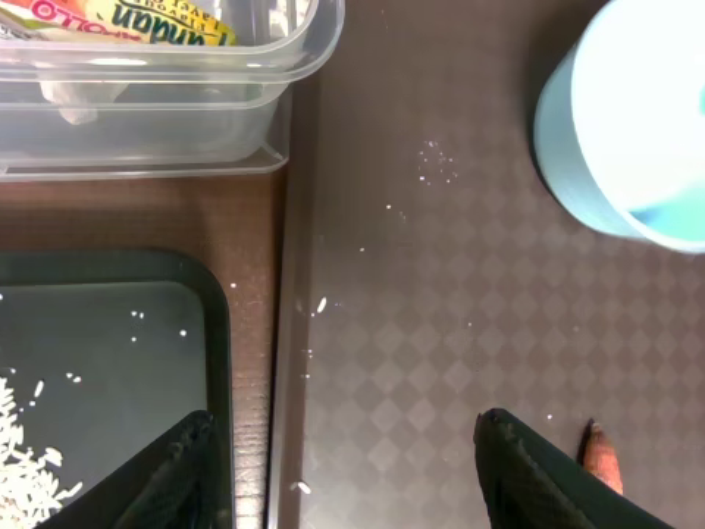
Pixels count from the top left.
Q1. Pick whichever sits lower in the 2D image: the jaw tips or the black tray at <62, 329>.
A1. the jaw tips

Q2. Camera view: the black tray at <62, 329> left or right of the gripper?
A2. left

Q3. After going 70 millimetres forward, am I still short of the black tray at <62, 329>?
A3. yes

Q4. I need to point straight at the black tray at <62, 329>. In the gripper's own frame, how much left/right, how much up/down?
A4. left: 113 millimetres and down: 35 millimetres

